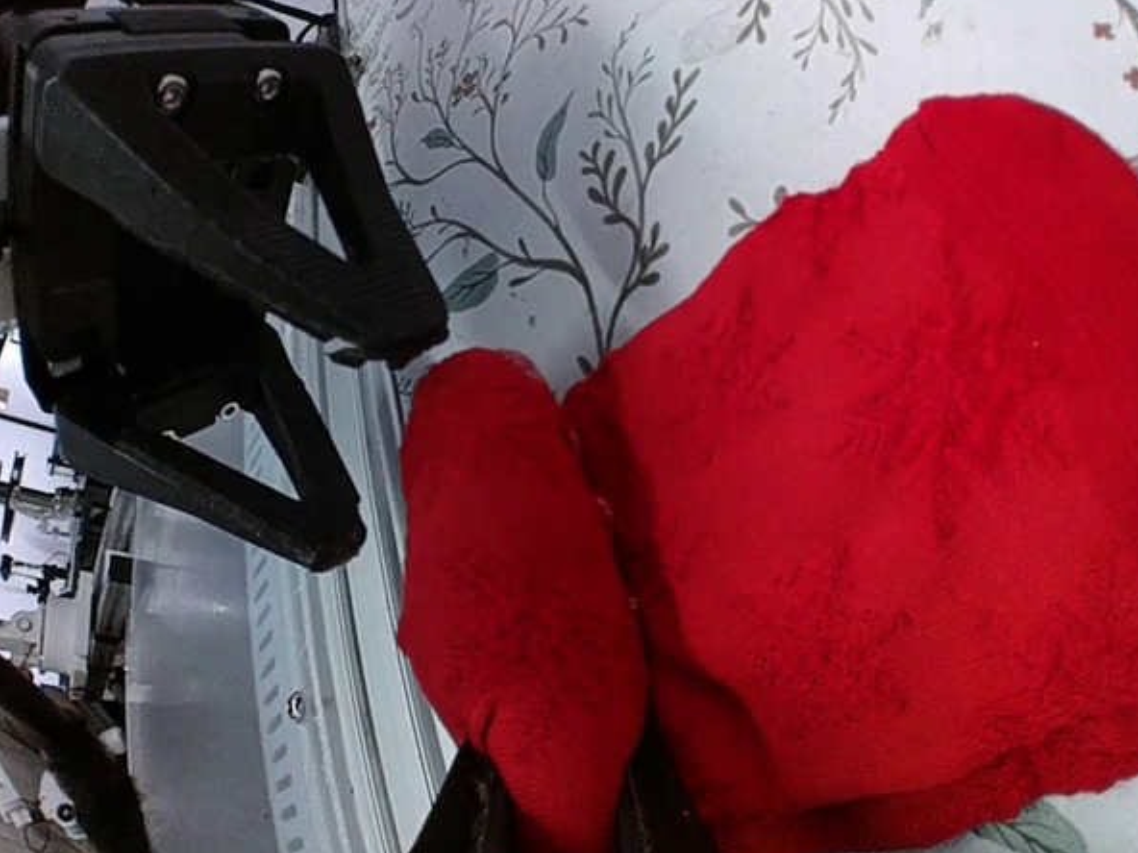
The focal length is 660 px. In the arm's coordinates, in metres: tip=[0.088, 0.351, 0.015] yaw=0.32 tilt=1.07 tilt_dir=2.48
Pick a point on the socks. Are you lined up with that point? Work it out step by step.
Socks: at (514, 602)
Spot straight below the gripper: (563, 740)
Offset right in the image: about 0.008 m (as if seen from straight overhead; perspective puts the point's pixel left of the landing spot)
Offset up in the image: about 0.022 m
Image right, in the arm's axes = (cos(yaw), sin(yaw)) = (cos(0.32), sin(0.32)) = (0.949, 0.315)
Image up, in the arm's axes = (-sin(yaw), cos(yaw)) = (-0.315, 0.949)
Move = offset right * image right + offset up * image up = 0.008 * (0.949, 0.315) + 0.022 * (-0.315, 0.949) = (0.001, 0.023) m
New position = tip + move = (0.088, 0.351) + (0.001, 0.023) = (0.089, 0.374) m
Distance to move = sqrt(0.001^2 + 0.023^2) = 0.023 m
Lined up (within 0.02 m)? 0.023 >= 0.02, so no
